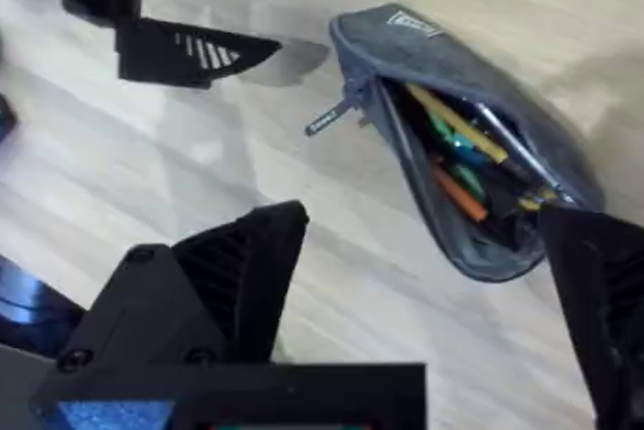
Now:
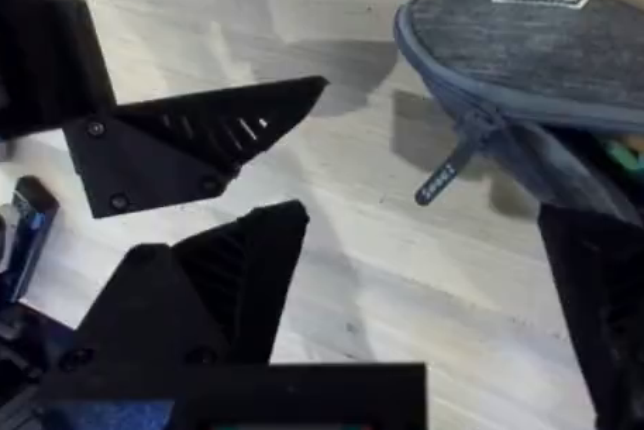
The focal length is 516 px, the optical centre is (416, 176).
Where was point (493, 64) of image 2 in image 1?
[375, 45]
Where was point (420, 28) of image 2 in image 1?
[343, 25]
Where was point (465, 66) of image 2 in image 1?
[360, 44]
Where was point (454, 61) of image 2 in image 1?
[356, 41]
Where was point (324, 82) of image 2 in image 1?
[278, 47]
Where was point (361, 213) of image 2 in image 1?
[276, 160]
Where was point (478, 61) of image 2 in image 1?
[368, 43]
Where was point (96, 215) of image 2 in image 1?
[120, 75]
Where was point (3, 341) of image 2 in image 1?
out of view
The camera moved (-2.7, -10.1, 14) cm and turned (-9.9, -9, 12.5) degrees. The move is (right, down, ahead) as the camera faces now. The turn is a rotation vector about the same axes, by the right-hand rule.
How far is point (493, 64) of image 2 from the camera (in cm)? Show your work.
Same point in image 1: (375, 45)
Lens distortion: small
Corrected for the turn = (375, 45) rotated by (9.9, 9, -12.5) degrees = (417, -50)
Shift in y = -50 - 64 = -114 px
Pixels from centre = -50 - 176 = -226 px
Depth = (focal length * move down - pixels from centre * move ahead) / shift = (516 * (-10.1) - (-226) * 14) / (-114) = (-5211.6 - (-3164)) / (-114) = -2047.6 / (-114) = 18.0 cm
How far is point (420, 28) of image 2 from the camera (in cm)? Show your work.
Same point in image 1: (343, 25)
Lens distortion: small
Corrected for the turn = (343, 25) rotated by (9.9, 9, -12.5) degrees = (380, -62)
Shift in y = -62 - 28 = -90 px
Pixels from centre = -62 - 176 = -238 px
Depth = (focal length * move down - pixels from centre * move ahead) / shift = (516 * (-10.1) - (-238) * 14) / (-90) = (-5211.6 - (-3332)) / (-90) = -1879.6 / (-90) = 20.9 cm
